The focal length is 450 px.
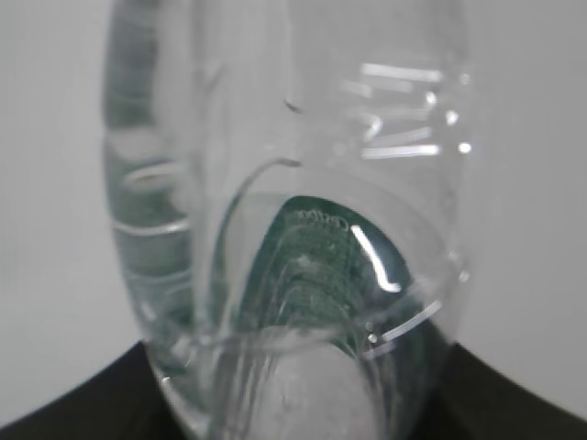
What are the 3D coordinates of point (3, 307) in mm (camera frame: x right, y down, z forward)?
(-173, 62, 268)

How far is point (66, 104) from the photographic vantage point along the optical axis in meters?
0.303

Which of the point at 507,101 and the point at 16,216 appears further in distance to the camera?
the point at 507,101

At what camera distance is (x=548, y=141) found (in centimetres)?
33.8

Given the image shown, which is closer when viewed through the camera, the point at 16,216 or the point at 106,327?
the point at 16,216

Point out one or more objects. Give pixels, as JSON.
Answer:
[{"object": "clear ribbed bottle", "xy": [293, 238]}]

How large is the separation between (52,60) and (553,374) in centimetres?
40.0

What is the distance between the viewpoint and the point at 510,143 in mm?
339

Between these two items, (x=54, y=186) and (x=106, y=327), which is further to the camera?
(x=106, y=327)

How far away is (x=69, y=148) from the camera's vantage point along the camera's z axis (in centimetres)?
31.0

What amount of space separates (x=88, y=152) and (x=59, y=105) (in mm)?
44

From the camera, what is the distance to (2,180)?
0.847 ft

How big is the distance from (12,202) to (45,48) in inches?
3.80

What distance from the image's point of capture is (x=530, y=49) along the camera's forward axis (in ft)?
1.133

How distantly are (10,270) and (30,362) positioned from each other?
0.222 feet

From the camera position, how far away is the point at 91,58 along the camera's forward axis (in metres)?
0.324

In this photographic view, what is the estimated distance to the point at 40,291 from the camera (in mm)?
298

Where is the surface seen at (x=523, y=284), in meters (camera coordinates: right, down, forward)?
(0.168, 0.060, 0.336)
